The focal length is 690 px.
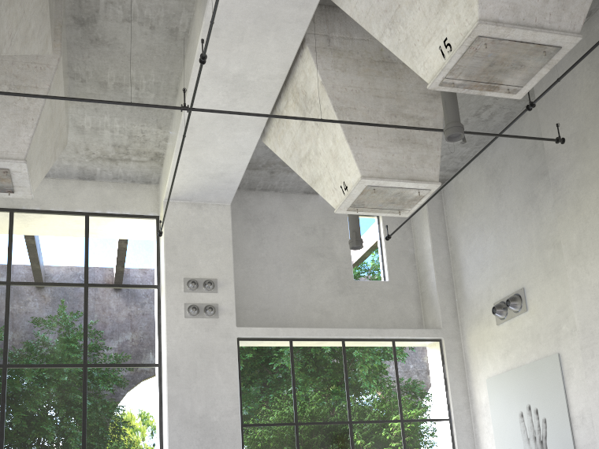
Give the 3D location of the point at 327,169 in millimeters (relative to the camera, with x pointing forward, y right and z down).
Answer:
(10556, 413, -798)

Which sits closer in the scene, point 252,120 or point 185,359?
point 252,120

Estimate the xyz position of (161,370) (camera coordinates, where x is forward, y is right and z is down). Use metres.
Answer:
(14.34, -2.92, 3.08)

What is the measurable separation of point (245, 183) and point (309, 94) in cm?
536

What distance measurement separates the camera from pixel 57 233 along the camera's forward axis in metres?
28.6

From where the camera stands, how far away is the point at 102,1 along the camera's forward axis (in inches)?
402

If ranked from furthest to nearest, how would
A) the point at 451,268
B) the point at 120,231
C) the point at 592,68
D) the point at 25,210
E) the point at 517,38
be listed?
the point at 120,231 > the point at 451,268 > the point at 25,210 > the point at 592,68 > the point at 517,38

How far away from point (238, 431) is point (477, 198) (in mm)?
6957

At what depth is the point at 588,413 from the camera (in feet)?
36.4

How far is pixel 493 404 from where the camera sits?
535 inches

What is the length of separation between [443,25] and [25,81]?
5180mm

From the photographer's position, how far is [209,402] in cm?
1295

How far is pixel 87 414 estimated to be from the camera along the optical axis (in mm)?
25985

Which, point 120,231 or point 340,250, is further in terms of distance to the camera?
point 120,231

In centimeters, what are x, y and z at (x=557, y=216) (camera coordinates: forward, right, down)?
(1163, 423, -12)

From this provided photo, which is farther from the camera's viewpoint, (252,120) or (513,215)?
(513,215)

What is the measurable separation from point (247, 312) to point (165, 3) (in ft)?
22.0

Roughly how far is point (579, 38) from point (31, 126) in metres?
6.36

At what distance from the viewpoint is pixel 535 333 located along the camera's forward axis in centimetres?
1261

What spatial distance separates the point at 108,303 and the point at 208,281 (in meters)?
20.5

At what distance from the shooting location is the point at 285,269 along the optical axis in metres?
15.4

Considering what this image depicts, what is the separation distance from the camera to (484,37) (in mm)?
7275

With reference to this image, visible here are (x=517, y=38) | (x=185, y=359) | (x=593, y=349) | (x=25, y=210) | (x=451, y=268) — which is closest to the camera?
(x=517, y=38)
